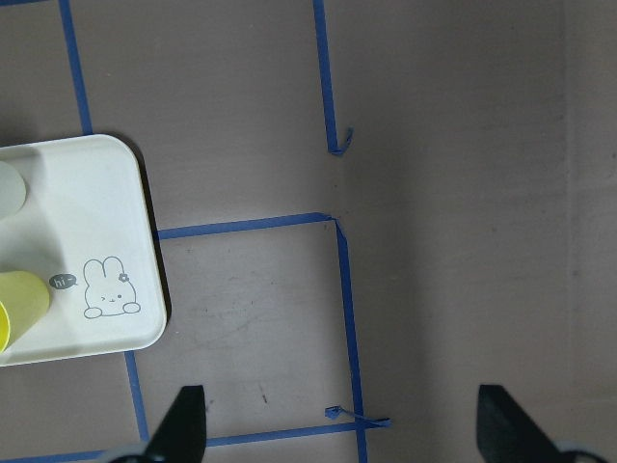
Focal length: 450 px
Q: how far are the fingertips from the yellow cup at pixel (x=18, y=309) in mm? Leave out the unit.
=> 370
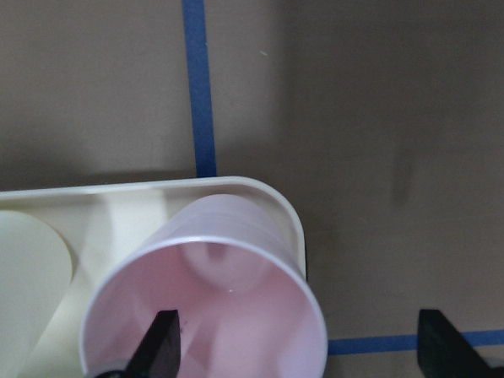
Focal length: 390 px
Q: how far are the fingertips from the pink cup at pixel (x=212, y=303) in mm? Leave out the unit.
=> 55
